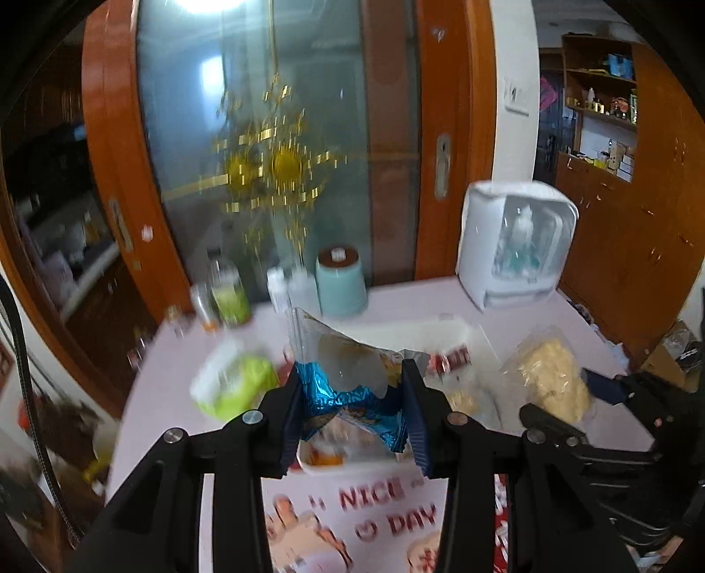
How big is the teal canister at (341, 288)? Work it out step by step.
Real size ≈ 15.9 cm
Opposite edges: (335, 246), (346, 316)
Size in the image = sqrt((346 - 335)^2 + (316 - 246)^2) = 71 px
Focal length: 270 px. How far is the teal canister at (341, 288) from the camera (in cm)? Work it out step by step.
Distance from the camera = focal length * real size / size in the image = 270 * 15.9 / 71 = 60.5 cm
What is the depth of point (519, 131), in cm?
48.8
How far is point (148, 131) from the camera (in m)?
0.375
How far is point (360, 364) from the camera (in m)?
0.111
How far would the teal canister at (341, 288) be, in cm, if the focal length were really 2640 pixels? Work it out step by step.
Distance from the camera = focal length * real size / size in the image = 2640 * 15.9 / 71 = 591.2 cm
